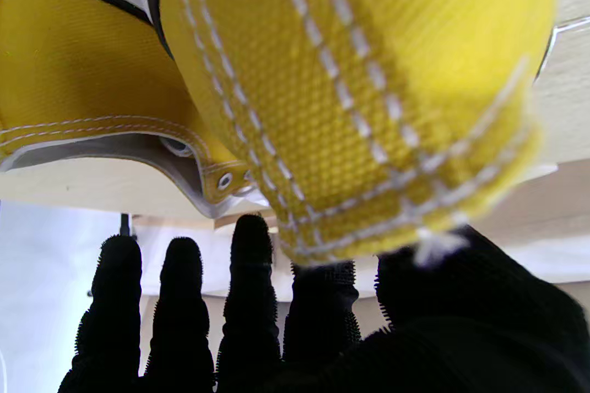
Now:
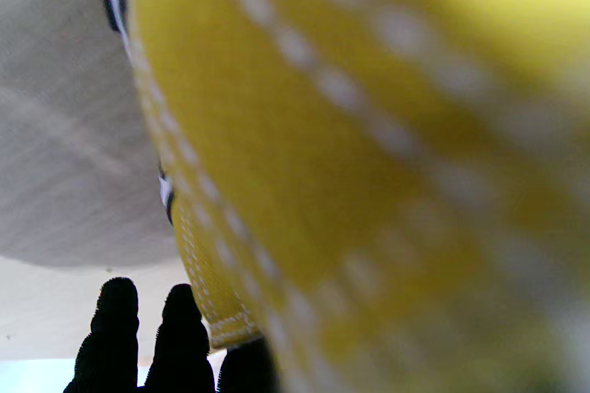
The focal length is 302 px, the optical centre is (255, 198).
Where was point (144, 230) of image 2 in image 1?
hidden
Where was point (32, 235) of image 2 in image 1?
hidden
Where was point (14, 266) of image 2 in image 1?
hidden
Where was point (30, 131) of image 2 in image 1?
hidden
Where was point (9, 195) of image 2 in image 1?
hidden
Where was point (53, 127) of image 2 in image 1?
hidden
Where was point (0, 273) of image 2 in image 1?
hidden
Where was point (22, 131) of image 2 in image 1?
hidden
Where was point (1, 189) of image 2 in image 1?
hidden
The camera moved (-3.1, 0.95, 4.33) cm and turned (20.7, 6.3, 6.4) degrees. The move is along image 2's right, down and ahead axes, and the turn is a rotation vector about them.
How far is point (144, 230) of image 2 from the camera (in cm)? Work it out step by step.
Match in image 1: hidden, so can't triangulate
Estimated depth ≈ 16.9 cm
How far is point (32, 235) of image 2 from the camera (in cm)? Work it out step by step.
Match in image 1: hidden, so can't triangulate
Estimated depth ≈ 15.1 cm
